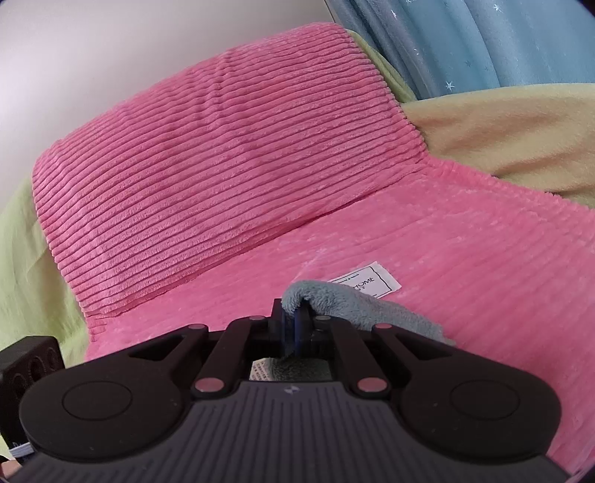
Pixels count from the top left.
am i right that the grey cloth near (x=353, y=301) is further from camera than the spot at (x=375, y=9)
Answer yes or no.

no

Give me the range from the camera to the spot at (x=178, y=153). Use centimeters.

About 49.9 cm from the camera.

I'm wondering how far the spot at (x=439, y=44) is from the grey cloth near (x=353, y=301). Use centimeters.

roughly 74.0 cm

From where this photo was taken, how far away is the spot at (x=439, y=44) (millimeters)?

About 503 mm from the camera.

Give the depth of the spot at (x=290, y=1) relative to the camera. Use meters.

The spot at (x=290, y=1) sits about 0.694 m away.

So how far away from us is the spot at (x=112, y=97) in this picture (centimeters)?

The depth is 61.2 cm.

